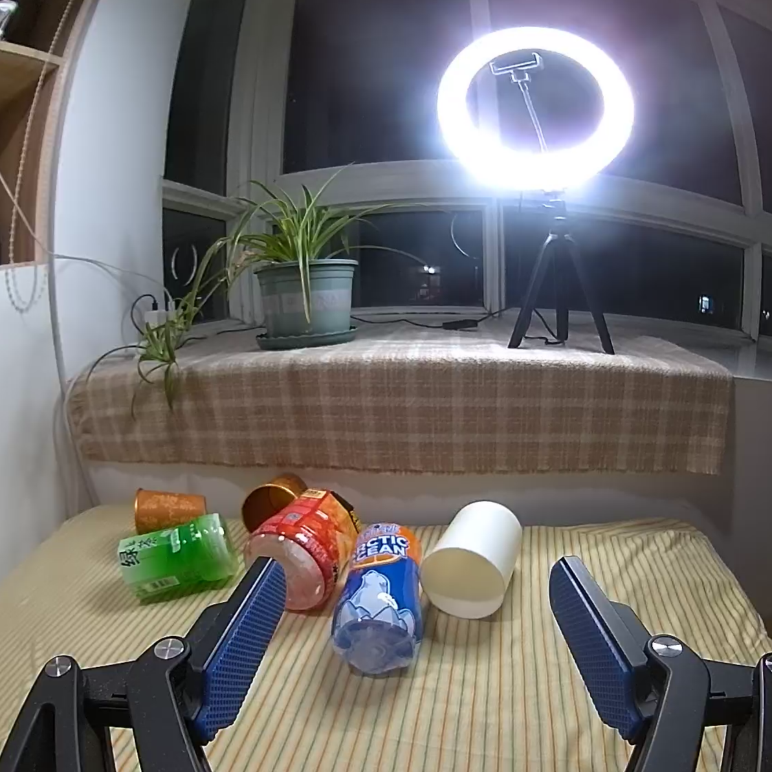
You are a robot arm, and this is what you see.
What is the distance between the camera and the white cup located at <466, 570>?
32.3 cm

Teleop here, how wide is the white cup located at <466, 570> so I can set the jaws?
6.6 cm

